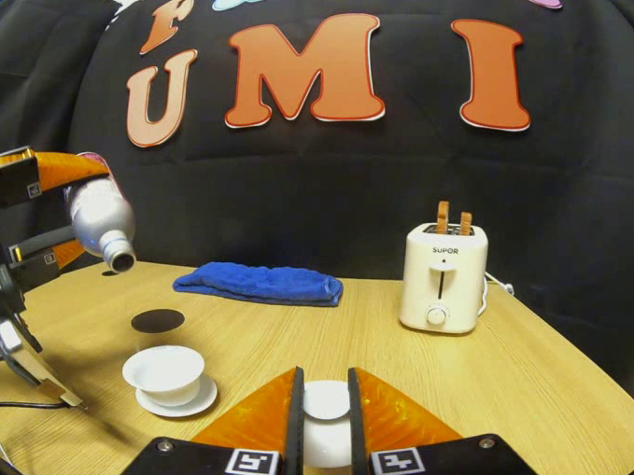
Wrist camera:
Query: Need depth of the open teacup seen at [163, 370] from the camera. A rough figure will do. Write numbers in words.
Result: Twenty-four centimetres.
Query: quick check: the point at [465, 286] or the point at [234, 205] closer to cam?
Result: The point at [465, 286].
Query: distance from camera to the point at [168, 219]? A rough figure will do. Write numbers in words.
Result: Seventy-nine centimetres.
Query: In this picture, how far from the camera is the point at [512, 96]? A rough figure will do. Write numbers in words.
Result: Forty-four centimetres.
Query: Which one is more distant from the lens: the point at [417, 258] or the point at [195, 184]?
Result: The point at [195, 184].
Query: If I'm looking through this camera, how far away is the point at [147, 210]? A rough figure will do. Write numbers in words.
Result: Eighty-one centimetres.
